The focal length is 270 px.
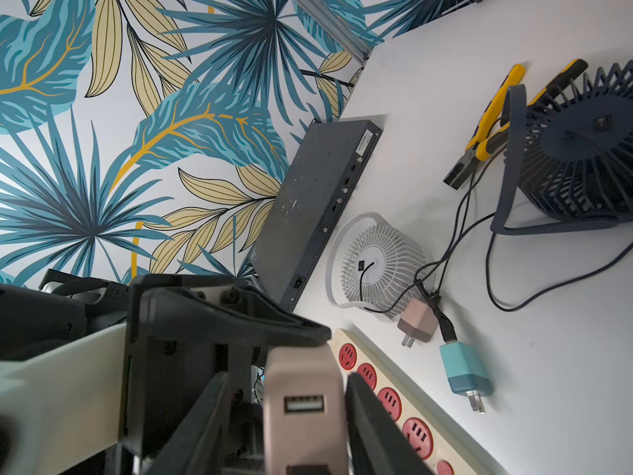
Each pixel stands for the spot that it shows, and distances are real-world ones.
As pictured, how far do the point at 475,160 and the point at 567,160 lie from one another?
13.4cm

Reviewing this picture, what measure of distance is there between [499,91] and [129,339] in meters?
0.51

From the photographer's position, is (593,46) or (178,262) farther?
(178,262)

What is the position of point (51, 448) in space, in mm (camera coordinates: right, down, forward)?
(-98, 72, 88)

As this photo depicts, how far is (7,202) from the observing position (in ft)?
1.73

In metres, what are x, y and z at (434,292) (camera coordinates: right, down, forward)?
(0.160, 0.070, 0.392)

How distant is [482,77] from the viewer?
1.496ft

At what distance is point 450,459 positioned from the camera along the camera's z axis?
0.968 feet

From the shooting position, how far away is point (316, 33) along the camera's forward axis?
0.75 m

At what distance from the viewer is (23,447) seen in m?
0.08

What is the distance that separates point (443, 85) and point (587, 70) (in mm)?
199

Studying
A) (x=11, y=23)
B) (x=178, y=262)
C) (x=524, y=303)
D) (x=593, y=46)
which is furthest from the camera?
(x=178, y=262)

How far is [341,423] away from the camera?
0.08 metres

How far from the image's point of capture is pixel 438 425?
0.33m

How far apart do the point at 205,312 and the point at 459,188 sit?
41.5 cm

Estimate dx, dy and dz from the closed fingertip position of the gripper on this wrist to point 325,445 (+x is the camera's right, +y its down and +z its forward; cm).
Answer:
(1.3, 0.9, -1.4)

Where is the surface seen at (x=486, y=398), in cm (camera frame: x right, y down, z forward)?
(18.1, 16.2, 31.4)

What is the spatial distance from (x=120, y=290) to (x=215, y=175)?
0.56 metres

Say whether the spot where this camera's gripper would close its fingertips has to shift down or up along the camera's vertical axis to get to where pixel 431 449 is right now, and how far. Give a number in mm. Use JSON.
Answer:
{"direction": "down", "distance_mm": 166}

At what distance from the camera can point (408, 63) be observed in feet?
2.01

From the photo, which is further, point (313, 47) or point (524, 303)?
point (313, 47)

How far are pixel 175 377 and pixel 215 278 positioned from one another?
0.05 metres

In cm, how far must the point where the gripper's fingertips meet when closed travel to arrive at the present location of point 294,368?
1.5

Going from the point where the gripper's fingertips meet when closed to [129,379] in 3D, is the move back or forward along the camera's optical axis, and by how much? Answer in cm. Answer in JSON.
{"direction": "forward", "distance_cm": 2.4}

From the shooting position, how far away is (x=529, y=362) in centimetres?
29.8

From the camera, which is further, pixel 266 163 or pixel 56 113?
pixel 266 163

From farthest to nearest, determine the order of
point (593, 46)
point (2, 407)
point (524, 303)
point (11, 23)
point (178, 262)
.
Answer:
1. point (178, 262)
2. point (11, 23)
3. point (593, 46)
4. point (524, 303)
5. point (2, 407)
